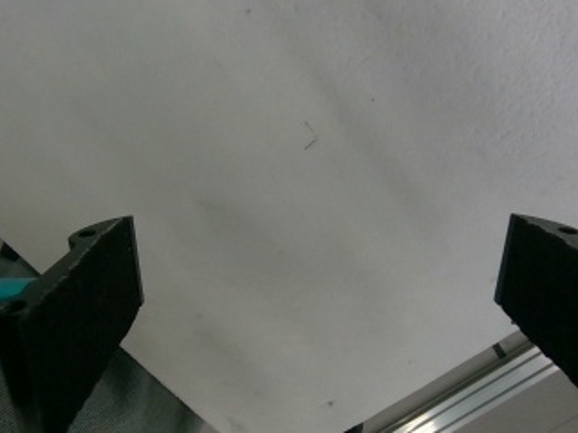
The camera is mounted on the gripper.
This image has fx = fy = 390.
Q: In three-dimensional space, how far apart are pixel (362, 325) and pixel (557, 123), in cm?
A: I get 9.0 cm.
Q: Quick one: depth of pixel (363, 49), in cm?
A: About 11.2 cm from the camera.
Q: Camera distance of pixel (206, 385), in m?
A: About 0.141 m from the camera.
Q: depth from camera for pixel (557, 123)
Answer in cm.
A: About 12.4 cm from the camera.
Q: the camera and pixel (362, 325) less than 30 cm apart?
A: yes
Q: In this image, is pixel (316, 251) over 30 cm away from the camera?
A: no
